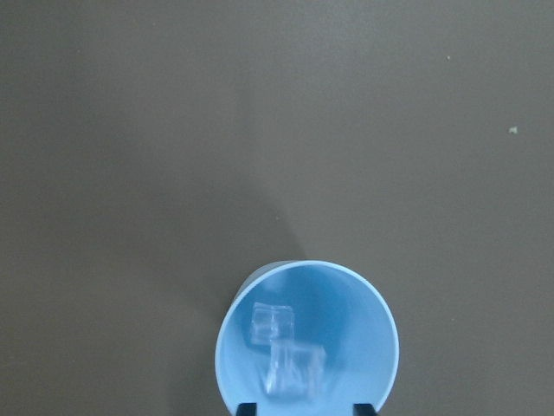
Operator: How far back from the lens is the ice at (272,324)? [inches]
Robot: 9.3 inches
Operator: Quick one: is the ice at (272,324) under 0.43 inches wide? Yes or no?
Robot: No
